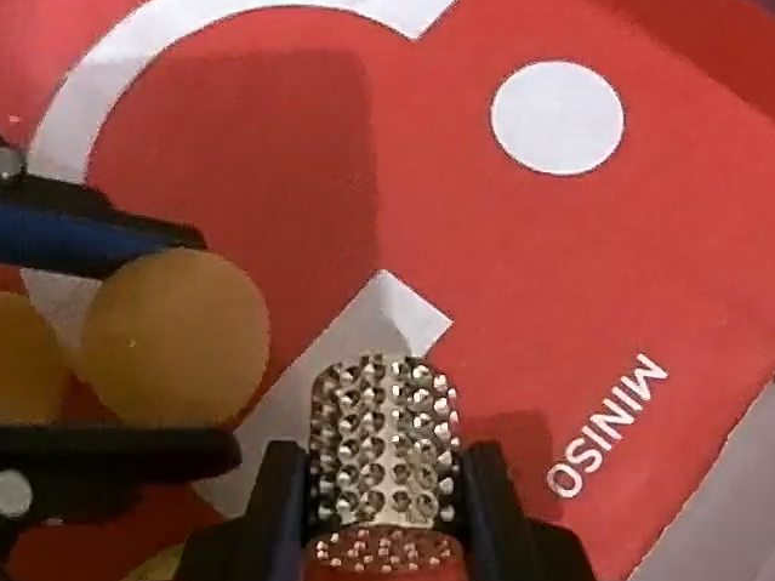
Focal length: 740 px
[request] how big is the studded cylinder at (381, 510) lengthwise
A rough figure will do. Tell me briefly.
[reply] close to 4 cm
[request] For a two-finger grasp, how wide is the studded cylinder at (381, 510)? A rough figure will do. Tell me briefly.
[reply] I'd say 2 cm.
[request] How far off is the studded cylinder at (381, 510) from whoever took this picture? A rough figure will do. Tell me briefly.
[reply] Roughly 11 cm.
